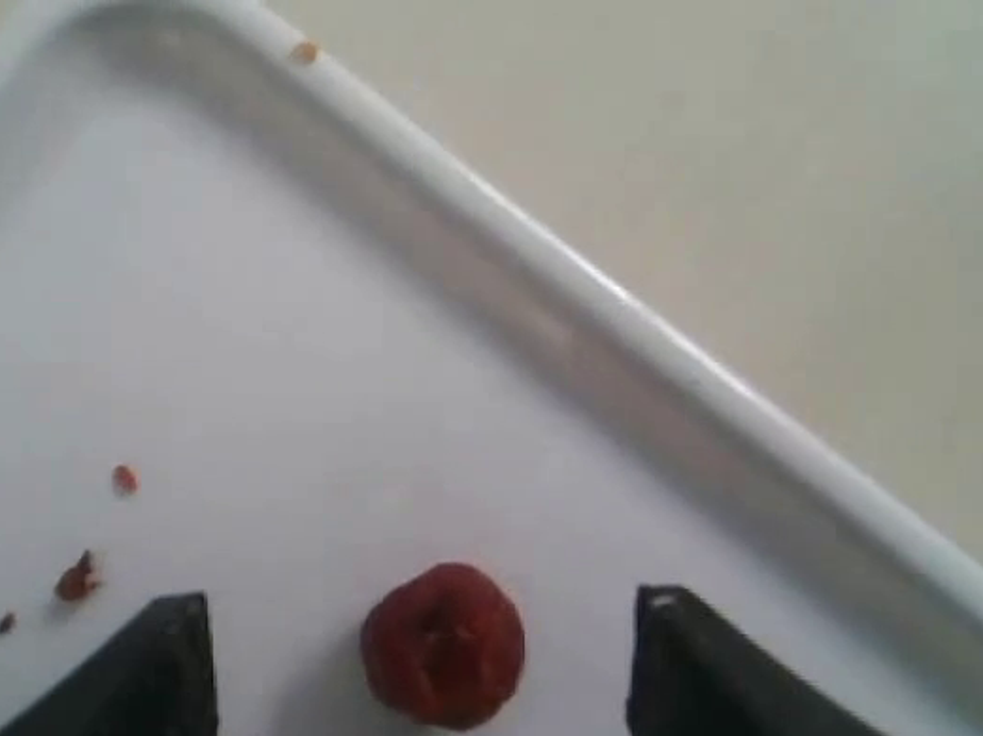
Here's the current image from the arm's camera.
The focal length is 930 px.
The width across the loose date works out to 2.4 centimeters.
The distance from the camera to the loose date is 13.6 centimeters.
